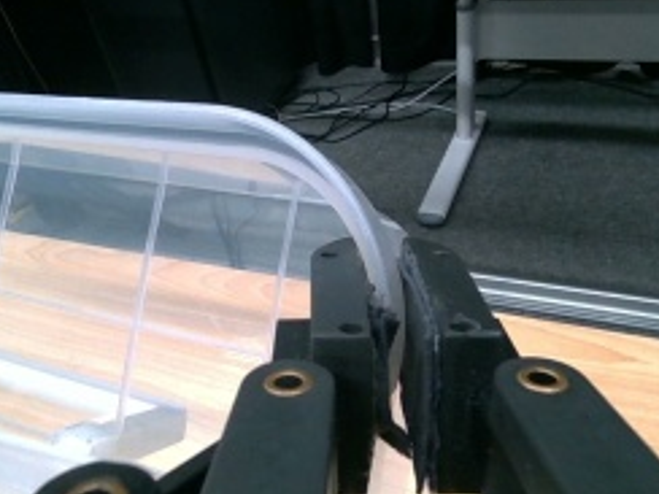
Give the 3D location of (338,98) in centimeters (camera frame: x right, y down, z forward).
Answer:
(3.2, -48.6, 192.2)

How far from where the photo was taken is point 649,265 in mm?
1230

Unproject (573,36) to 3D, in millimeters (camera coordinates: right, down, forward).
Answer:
(586, -505, 1394)

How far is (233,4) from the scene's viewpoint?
1504 millimetres

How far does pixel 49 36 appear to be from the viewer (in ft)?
4.32

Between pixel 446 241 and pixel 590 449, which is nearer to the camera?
pixel 590 449

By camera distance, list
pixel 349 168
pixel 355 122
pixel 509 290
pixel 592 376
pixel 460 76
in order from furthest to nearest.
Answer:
pixel 355 122 → pixel 349 168 → pixel 460 76 → pixel 509 290 → pixel 592 376

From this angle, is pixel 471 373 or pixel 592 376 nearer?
pixel 471 373

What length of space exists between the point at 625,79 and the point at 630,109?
0.574 feet

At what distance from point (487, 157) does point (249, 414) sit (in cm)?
159.9

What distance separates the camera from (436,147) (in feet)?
5.39

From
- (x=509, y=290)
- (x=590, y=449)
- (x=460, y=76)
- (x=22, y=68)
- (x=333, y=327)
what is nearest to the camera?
(x=590, y=449)

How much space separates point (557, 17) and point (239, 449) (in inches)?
60.30

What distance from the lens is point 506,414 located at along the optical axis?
2.73 inches

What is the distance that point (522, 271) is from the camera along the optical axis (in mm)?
1274

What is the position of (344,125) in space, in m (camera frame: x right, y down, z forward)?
(0.046, -0.372, 1.800)

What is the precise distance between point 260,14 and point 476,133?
0.69 metres

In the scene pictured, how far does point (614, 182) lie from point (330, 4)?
1.04 m

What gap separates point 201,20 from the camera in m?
1.37

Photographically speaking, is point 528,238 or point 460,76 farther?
point 460,76

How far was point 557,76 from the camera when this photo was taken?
1.84 m

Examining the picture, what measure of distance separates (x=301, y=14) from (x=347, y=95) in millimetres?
309

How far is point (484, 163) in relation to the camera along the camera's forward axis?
1564 millimetres
